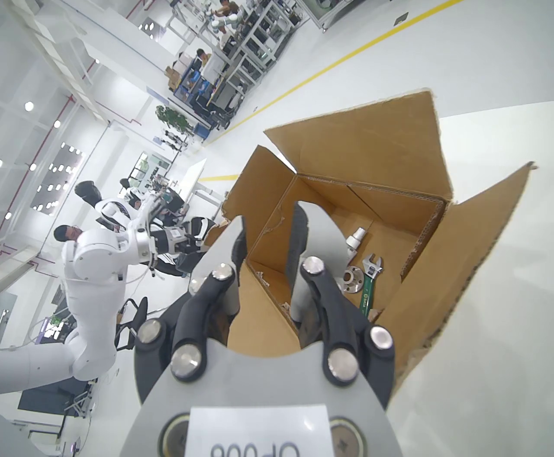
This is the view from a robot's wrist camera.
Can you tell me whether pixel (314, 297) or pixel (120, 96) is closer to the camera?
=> pixel (314, 297)
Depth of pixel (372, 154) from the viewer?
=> 24 cm
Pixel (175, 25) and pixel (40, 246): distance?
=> 701 cm
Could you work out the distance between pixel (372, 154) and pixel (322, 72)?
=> 280 cm
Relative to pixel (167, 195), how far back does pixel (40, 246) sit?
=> 502 cm
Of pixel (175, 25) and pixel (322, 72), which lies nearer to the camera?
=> pixel (322, 72)
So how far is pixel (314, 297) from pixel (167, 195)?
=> 46 cm
